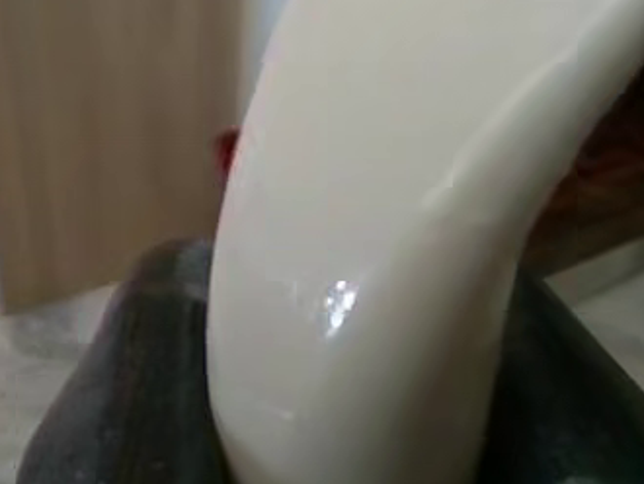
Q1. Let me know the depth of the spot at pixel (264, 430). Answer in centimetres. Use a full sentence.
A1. Looking through the camera, the spot at pixel (264, 430) is about 5.7 cm away.

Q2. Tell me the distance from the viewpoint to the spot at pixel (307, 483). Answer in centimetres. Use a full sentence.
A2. The spot at pixel (307, 483) is at a depth of 5.7 cm.

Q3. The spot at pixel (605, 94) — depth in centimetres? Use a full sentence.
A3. The spot at pixel (605, 94) is at a depth of 7.4 cm.

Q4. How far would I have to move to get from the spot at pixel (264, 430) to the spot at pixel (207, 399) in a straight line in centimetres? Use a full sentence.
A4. The distance separating the spot at pixel (264, 430) and the spot at pixel (207, 399) is roughly 0.7 cm.

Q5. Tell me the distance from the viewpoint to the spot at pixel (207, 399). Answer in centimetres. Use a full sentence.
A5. The spot at pixel (207, 399) is at a depth of 6.2 cm.

